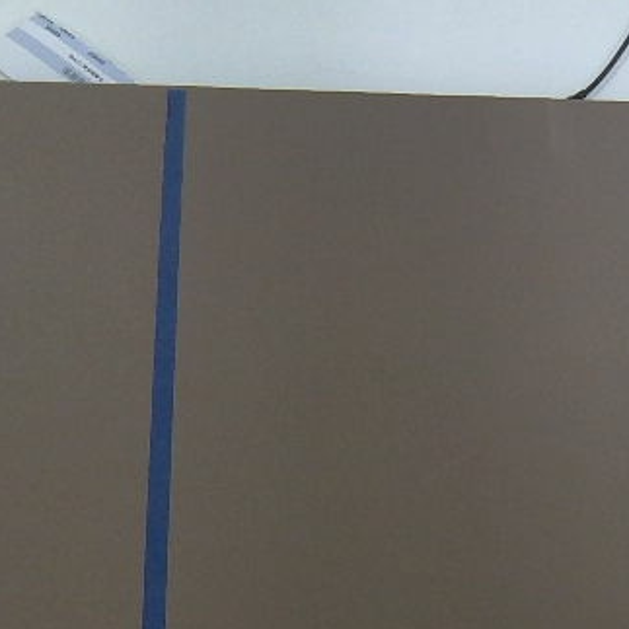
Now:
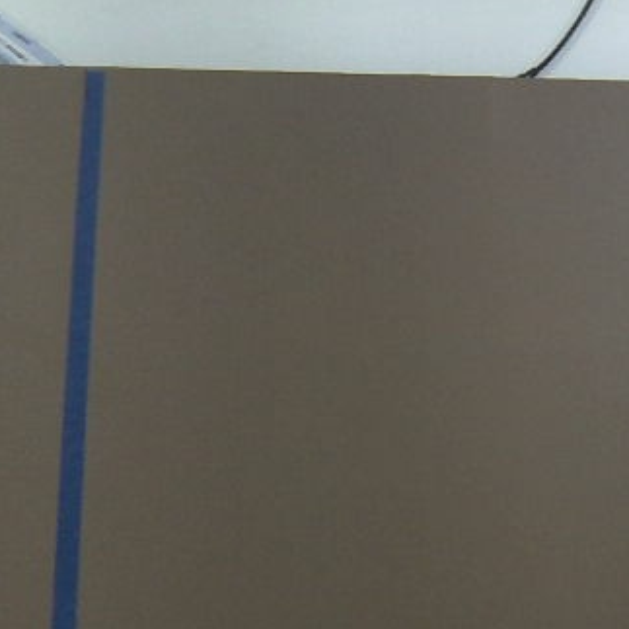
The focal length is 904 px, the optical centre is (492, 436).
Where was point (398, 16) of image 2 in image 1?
[453, 40]
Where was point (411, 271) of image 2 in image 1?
[477, 282]
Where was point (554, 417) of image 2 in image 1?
[613, 423]
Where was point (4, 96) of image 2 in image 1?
[94, 113]
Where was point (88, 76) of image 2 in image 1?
[170, 95]
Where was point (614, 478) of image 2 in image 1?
out of view
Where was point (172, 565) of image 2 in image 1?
[253, 558]
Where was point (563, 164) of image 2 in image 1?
[620, 182]
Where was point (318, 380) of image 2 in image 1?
[389, 385]
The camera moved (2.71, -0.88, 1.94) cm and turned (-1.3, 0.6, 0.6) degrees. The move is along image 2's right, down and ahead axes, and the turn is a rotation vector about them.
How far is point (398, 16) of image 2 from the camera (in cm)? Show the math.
Same point in image 1: (453, 40)
Lens distortion: small
Corrected for the turn = (453, 40) rotated by (1.3, -0.6, -0.6) degrees = (439, 16)
Shift in x = 439 − 398 = 41 px
Pixels from centre = 439 − 492 = -53 px
Depth = (focal length × move right − pixels from centre × move ahead) / shift = (904 × 2.71 − (-53) × 1.94) / 41 = (2449.84 − (-102.82)) / 41 = 2552.66 / 41 = 62.3 cm
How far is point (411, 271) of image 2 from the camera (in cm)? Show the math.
Same point in image 1: (477, 282)
Lens distortion: small
Corrected for the turn = (477, 282) rotated by (1.3, -0.6, -0.6) degrees = (466, 261)
Shift in x = 466 − 411 = 55 px
Pixels from centre = 466 − 492 = -26 px
Depth = (focal length × move right − pixels from centre × move ahead) / shift = (904 × 2.71 − (-26) × 1.94) / 55 = (2449.84 − (-50.44)) / 55 = 2500.28 / 55 = 45.5 cm
